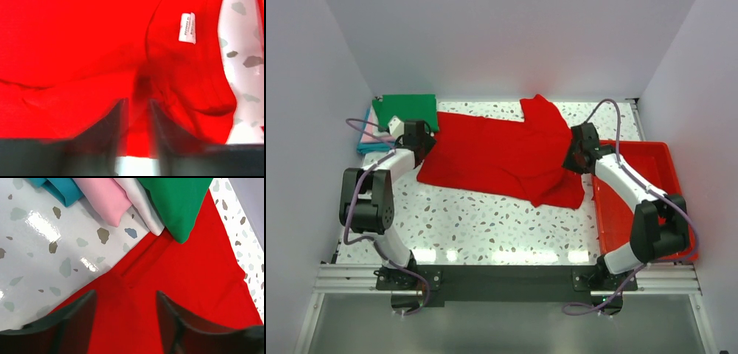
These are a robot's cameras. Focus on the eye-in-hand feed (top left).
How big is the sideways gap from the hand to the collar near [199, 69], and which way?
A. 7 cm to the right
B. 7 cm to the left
A. 7 cm to the right

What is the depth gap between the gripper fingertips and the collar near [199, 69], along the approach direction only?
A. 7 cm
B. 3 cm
A. 7 cm

